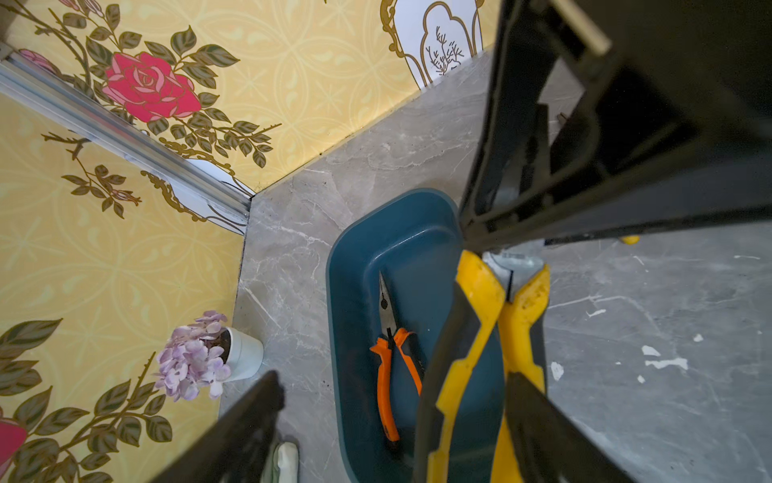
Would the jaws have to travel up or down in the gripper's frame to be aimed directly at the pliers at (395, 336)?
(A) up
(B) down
(B)
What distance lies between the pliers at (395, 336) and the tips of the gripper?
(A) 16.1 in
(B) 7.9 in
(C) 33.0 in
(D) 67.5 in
(B)
